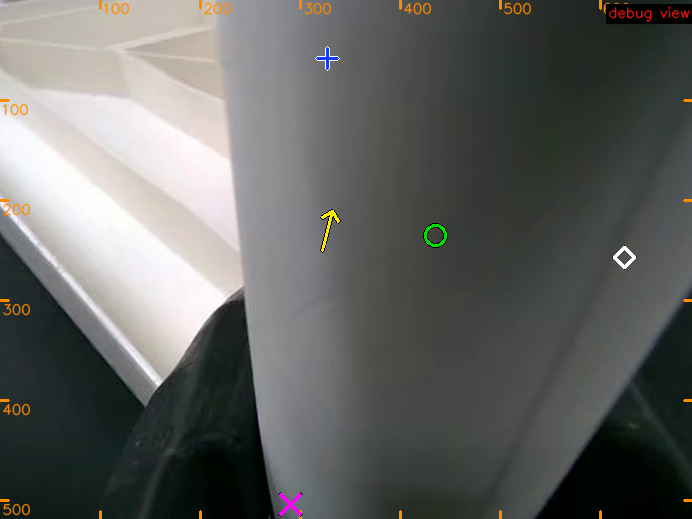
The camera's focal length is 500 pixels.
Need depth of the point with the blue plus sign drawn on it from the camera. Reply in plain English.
The photo places the point with the blue plus sign drawn on it at a depth of 4.9 centimeters.

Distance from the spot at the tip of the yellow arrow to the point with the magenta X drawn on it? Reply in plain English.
Between the point with the magenta X drawn on it and the spot at the tip of the yellow arrow, the distance is 3.7 centimeters.

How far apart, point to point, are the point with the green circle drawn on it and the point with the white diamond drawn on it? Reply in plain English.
Going straight from the point with the green circle drawn on it to the point with the white diamond drawn on it covers 2.1 centimeters.

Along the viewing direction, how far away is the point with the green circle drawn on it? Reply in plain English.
The point with the green circle drawn on it is at a depth of 5.4 centimeters.

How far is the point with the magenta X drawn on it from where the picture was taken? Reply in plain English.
The z-distance from the camera to the point with the magenta X drawn on it is 6.4 centimeters.

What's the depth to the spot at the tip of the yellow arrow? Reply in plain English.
From the look of it, the spot at the tip of the yellow arrow is 5.5 centimeters from the camera.

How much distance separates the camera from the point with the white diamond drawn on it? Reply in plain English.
Measured from the camera, the point with the white diamond drawn on it is 5.6 centimeters away.

